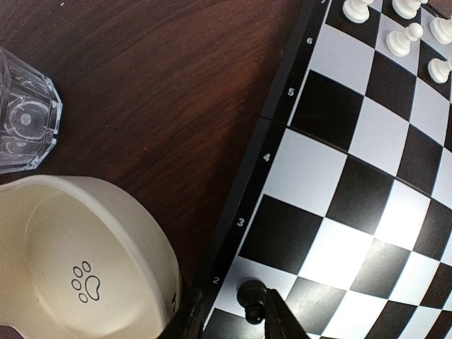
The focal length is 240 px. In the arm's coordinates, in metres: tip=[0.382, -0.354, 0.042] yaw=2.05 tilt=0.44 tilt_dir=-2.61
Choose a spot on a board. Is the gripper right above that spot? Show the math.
Board: at (336, 217)
Spot straight below the gripper: (235, 289)
Gap right in the image ~ 0.048 m
Gap up in the image ~ 0.035 m
Image right, in the arm's axes = (cos(yaw), sin(yaw)) = (cos(2.05), sin(2.05)) = (-0.461, 0.887)
Image up, in the arm's axes = (-sin(yaw), cos(yaw)) = (-0.887, -0.461)
Move = gap right * image right + gap up * image up = 0.048 * (-0.461, 0.887) + 0.035 * (-0.887, -0.461) = (-0.053, 0.026) m
Target = tip + move = (0.382, -0.354) + (-0.053, 0.026) = (0.329, -0.328) m
Length of the move = sqrt((-0.053)**2 + 0.026**2) = 0.059 m
Lined up (within 0.02 m)? 0.059 >= 0.02, so no
